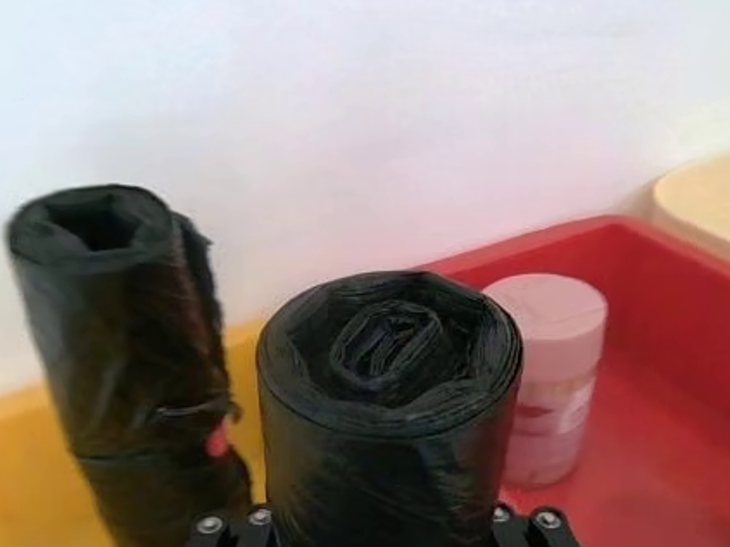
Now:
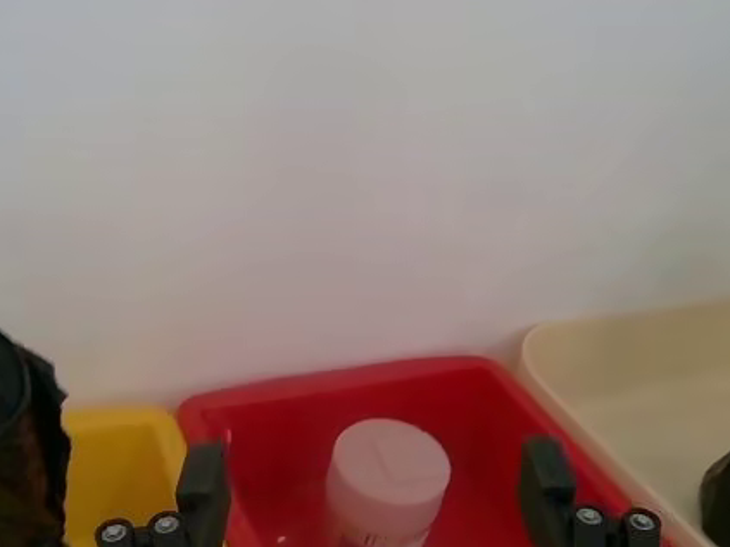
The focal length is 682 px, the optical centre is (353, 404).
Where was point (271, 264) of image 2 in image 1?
[374, 139]
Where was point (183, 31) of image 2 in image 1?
out of view
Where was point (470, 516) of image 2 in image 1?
[633, 381]
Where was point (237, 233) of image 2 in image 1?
[334, 110]
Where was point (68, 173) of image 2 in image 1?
[165, 71]
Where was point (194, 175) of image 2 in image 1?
[281, 52]
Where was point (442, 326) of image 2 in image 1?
[561, 185]
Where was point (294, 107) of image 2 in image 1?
out of view
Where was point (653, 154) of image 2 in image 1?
out of view
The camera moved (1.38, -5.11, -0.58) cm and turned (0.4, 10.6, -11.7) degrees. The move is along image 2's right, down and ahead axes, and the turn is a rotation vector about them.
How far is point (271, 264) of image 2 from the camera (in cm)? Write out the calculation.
Same point in image 1: (374, 139)
Lens distortion: small
With the camera's turn undone = (374, 139) rotated by (-0.4, -10.6, 11.7) degrees = (301, 140)
Disparity in y = 140 - 264 = -124 px
Pixels from centre = 140 - 404 = -264 px
Depth = (focal length · move down - pixels from centre · move ahead) / disparity = (682 · (-5.11) - (-264) · (-0.58)) / (-124) = (-3485.02 - 153.12) / (-124) = -3638.14 / (-124) = 29.3 cm
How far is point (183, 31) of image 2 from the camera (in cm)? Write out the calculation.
Same point in image 1: out of view, so can't triangulate
Depth by eye ≈ 22.0 cm
